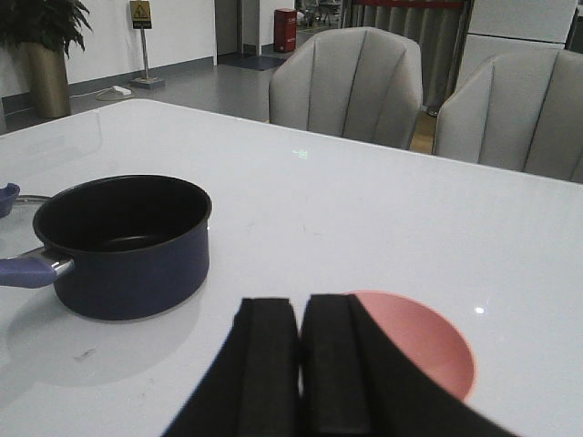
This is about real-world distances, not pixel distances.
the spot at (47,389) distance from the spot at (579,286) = 56.0 centimetres
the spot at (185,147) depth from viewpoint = 86.8 centimetres
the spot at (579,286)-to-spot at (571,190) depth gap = 23.8 centimetres
